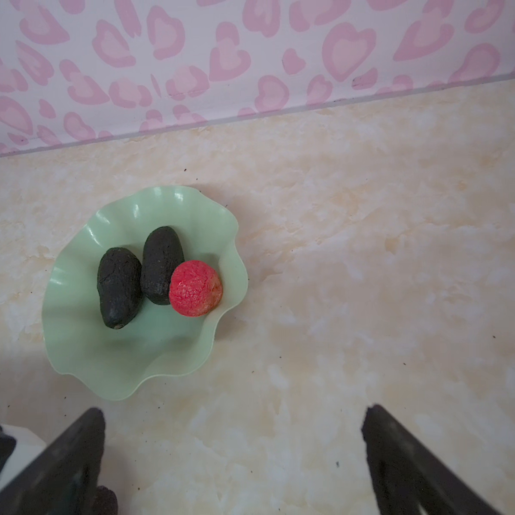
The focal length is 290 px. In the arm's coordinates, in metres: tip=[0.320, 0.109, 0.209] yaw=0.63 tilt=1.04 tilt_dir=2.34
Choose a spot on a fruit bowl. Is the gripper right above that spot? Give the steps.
Fruit bowl: pixel (163, 344)
Where the gripper would land: (280, 438)
Error right in the image ~ -0.119 m
Error up in the image ~ 0.086 m
Image right, in the arm's axes = (cos(yaw), sin(yaw)) = (cos(0.63), sin(0.63)) = (0.808, 0.589)
Image up, in the arm's axes = (-sin(yaw), cos(yaw)) = (-0.589, 0.808)
Move = error right * image right + error up * image up = -0.119 * (0.808, 0.589) + 0.086 * (-0.589, 0.808) = (-0.147, -0.001) m
Target = tip + move = (0.320, 0.109) + (-0.147, -0.001) = (0.173, 0.108) m
Length of the move = sqrt((-0.147)**2 + (-0.001)**2) = 0.147 m
Lined up (within 0.02 m)? 0.147 >= 0.02, so no
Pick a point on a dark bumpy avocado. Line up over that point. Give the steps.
Dark bumpy avocado: pixel (163, 256)
Where the gripper would land: (280, 438)
Error right in the image ~ -0.109 m
Error up in the image ~ 0.165 m
Image right, in the arm's axes = (cos(yaw), sin(yaw)) = (cos(0.63), sin(0.63)) = (0.808, 0.589)
Image up, in the arm's axes = (-sin(yaw), cos(yaw)) = (-0.589, 0.808)
Move = error right * image right + error up * image up = -0.109 * (0.808, 0.589) + 0.165 * (-0.589, 0.808) = (-0.185, 0.069) m
Target = tip + move = (0.320, 0.109) + (-0.185, 0.069) = (0.135, 0.178) m
Length of the move = sqrt((-0.185)**2 + 0.069**2) = 0.197 m
Lined up before the move (within 0.02 m)? 0.197 >= 0.02, so no
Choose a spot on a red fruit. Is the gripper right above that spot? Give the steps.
Red fruit: pixel (195, 294)
Where the gripper would land: (280, 438)
Error right in the image ~ -0.067 m
Error up in the image ~ 0.114 m
Image right, in the arm's axes = (cos(yaw), sin(yaw)) = (cos(0.63), sin(0.63)) = (0.808, 0.589)
Image up, in the arm's axes = (-sin(yaw), cos(yaw)) = (-0.589, 0.808)
Move = error right * image right + error up * image up = -0.067 * (0.808, 0.589) + 0.114 * (-0.589, 0.808) = (-0.121, 0.053) m
Target = tip + move = (0.320, 0.109) + (-0.121, 0.053) = (0.199, 0.162) m
Length of the move = sqrt((-0.121)**2 + 0.053**2) = 0.132 m
Lined up (within 0.02 m)? 0.132 >= 0.02, so no
